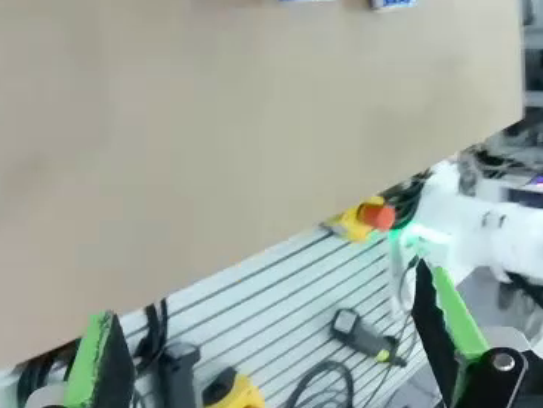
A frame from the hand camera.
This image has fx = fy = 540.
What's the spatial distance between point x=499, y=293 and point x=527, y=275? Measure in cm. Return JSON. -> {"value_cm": 270.3}
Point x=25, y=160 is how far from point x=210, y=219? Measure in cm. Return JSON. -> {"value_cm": 17.7}
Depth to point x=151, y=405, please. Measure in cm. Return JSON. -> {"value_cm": 61.6}
